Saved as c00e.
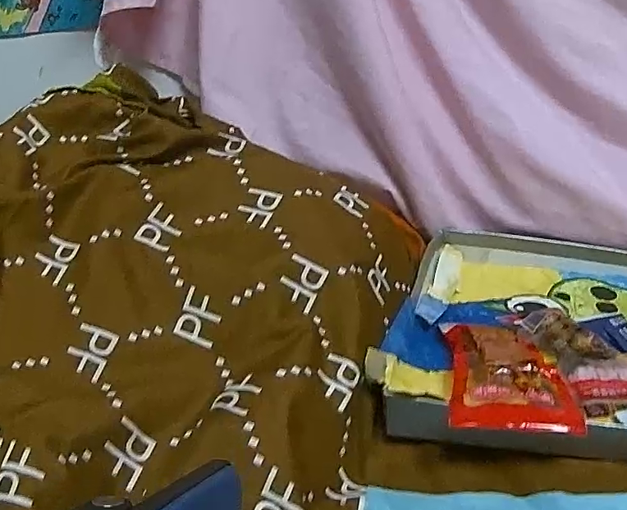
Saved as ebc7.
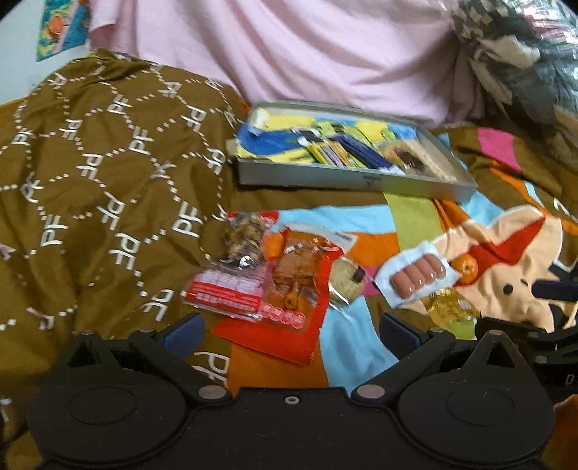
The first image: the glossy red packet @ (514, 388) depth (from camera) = 34.6 cm
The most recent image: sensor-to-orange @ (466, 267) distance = 27.0 cm
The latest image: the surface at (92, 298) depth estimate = 16.3 cm
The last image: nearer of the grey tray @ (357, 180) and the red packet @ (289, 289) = the red packet
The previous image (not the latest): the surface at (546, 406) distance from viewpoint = 32.9 cm
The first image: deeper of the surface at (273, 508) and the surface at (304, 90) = the surface at (304, 90)
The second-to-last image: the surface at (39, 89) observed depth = 72.3 cm
